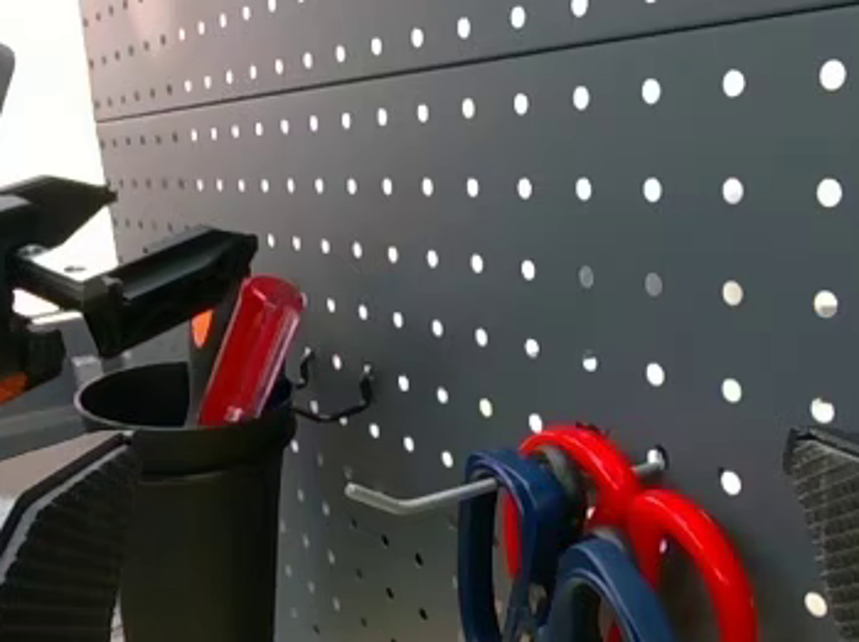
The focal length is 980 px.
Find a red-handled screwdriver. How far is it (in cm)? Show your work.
Pixel: (247, 345)
Edges: (220, 344), (283, 366)
Apparent size = √((283 − 220)² + (366 − 344)²) = 67 px
Physical size ≈ 2.4 cm
Depth = focal length × physical size ÷ apparent size = 980 × 2.4 ÷ 67 = 35.1 cm
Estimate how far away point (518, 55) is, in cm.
26.0
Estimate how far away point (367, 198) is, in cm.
34.1
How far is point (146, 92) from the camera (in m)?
0.507
